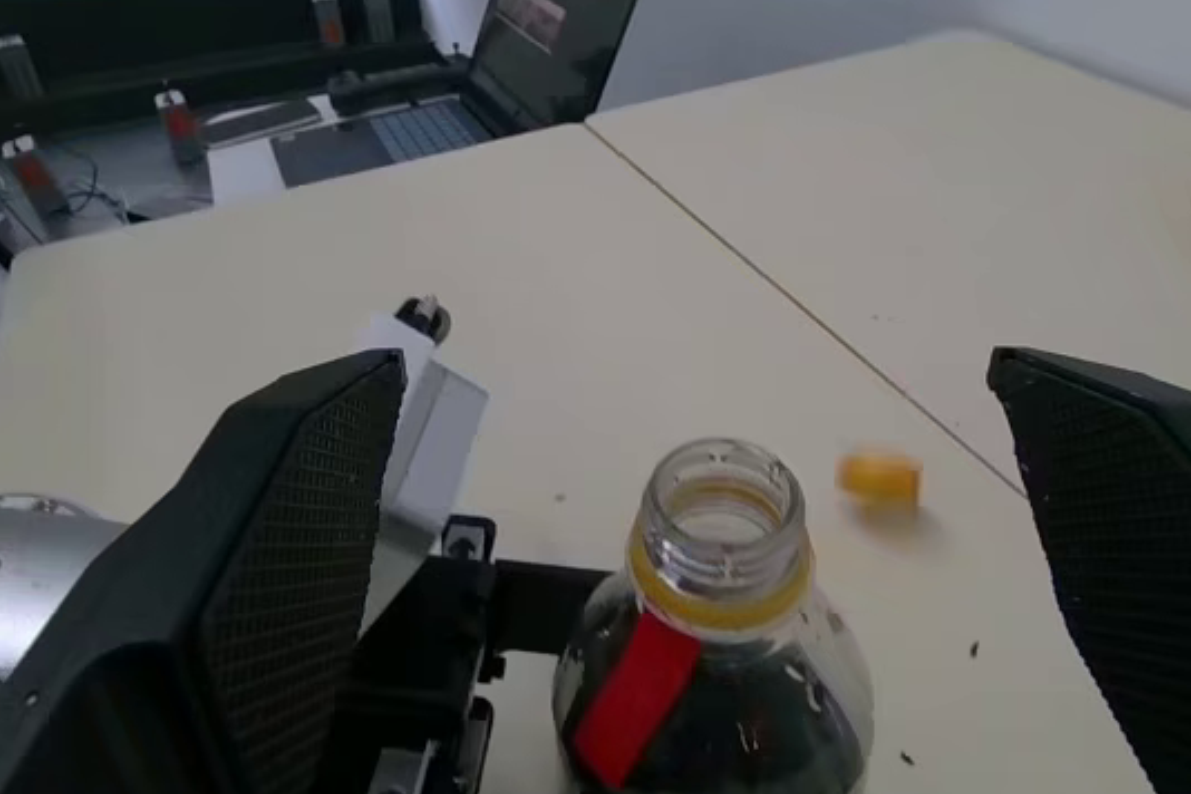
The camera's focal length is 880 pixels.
- Let's figure out how wide the red strip seen at (652, 672) is.
a) 2.7 centimeters
b) 10.9 centimeters
c) 5.4 centimeters
d) 1.3 centimeters
- d) 1.3 centimeters
